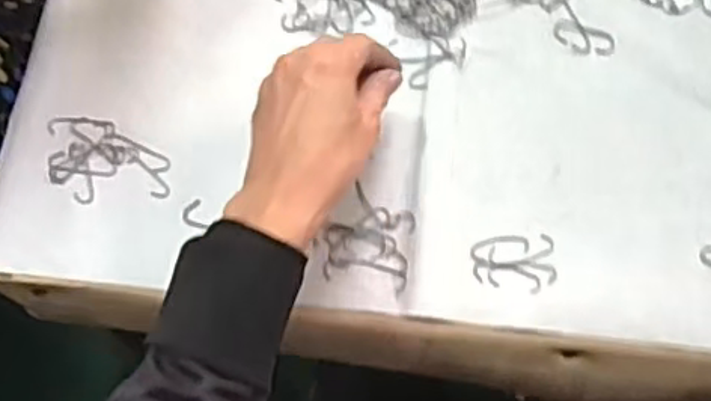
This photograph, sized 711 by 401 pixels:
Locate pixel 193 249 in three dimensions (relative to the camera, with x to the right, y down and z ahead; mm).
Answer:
(-81, 24, 442)

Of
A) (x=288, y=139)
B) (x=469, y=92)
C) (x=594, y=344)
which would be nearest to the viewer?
(x=288, y=139)

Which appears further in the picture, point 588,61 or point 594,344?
point 588,61

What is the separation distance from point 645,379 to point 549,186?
0.128 metres

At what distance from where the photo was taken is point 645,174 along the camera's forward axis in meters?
0.558

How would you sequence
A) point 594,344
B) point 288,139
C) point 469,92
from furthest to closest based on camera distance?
point 469,92 > point 594,344 > point 288,139

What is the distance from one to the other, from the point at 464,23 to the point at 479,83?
4.5 cm

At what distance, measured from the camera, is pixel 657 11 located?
595 mm

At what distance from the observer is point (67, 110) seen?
1.810 feet

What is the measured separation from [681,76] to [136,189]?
0.363 meters

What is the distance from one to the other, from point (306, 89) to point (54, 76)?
0.207 m

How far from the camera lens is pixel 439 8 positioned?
22.93 inches

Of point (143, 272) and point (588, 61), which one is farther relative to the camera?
point (588, 61)

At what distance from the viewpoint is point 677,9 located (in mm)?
594

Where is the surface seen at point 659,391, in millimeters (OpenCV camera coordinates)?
(181, 113, 527)

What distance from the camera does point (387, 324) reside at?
1.693 feet

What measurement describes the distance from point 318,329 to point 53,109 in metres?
0.220

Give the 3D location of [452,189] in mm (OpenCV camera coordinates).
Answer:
(61, -7, 545)

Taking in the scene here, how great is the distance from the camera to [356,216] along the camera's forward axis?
53.6 cm

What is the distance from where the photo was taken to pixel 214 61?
1.870 ft

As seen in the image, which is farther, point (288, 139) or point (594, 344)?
point (594, 344)

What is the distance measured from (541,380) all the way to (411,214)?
125 mm

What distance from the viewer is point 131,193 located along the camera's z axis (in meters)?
0.535
